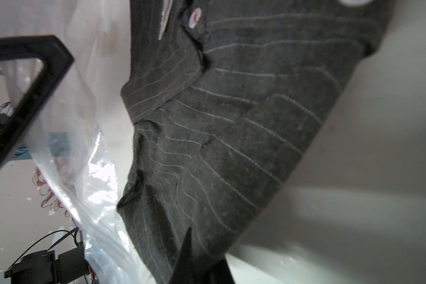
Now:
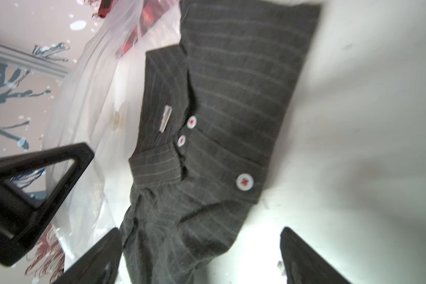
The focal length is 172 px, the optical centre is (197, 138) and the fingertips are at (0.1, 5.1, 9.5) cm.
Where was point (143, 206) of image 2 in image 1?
[146, 152]
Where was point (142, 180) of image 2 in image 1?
[140, 109]
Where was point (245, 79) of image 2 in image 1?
out of view
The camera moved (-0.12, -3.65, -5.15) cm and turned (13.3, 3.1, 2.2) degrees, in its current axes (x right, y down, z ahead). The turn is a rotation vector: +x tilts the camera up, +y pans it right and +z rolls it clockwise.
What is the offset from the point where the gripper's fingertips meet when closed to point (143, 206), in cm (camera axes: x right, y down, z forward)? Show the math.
Same point in image 1: (146, 152)
Lens distortion: small, but non-square pixels can throw off triangulation
Depth by eye ≈ 23.8 cm
Right of the camera ≈ -7.5 cm
Down from the camera ≈ 8.7 cm
Offset = (right, down, depth) − fingertips = (-7.5, 8.7, 23.8) − (0.1, 5.1, 9.5) = (-7.6, 3.6, 14.3) cm
Between the fingers? no
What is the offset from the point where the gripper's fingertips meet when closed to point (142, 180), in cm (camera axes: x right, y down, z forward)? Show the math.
Same point in image 1: (140, 109)
Lens distortion: small, but non-square pixels can throw off triangulation
Depth by eye ≈ 23.3 cm
Right of the camera ≈ -7.5 cm
Down from the camera ≈ 5.3 cm
Offset = (right, down, depth) − fingertips = (-7.5, 5.3, 23.3) − (0.1, 5.1, 9.5) = (-7.6, 0.2, 13.8) cm
Between the fingers? no
